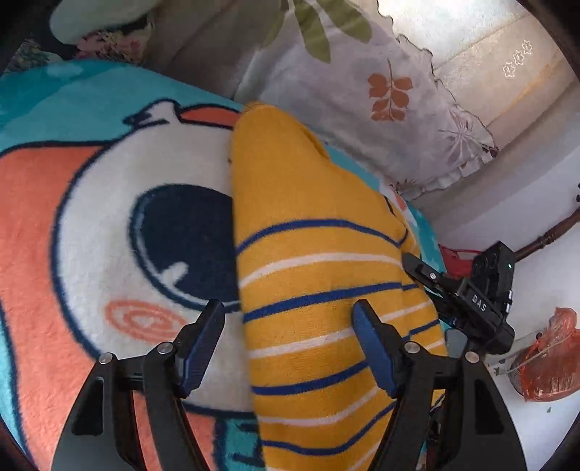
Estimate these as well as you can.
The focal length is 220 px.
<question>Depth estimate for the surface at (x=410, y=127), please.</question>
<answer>~254 mm.</answer>
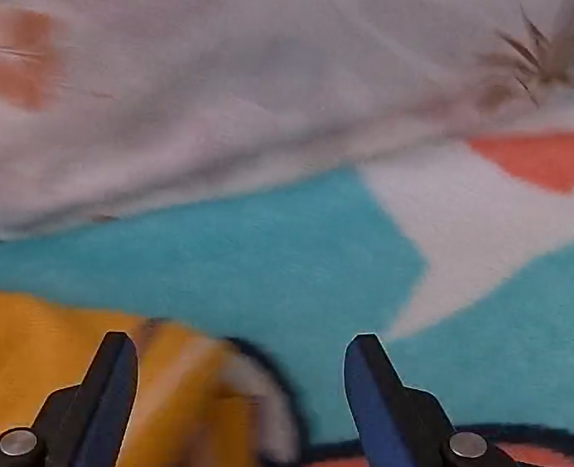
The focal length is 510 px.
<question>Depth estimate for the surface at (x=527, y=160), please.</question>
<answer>~194 mm.</answer>
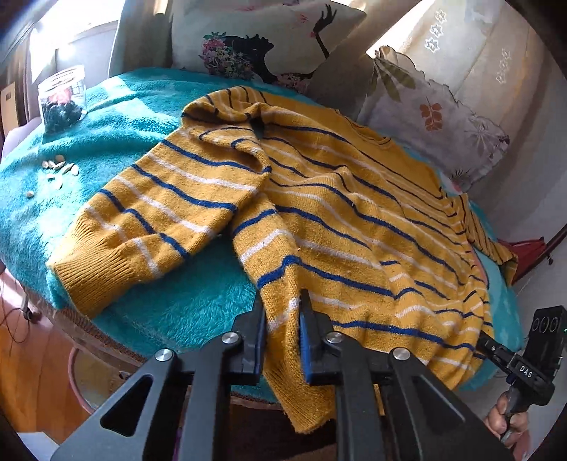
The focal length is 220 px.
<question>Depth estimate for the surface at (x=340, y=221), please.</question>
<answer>~182 mm.</answer>
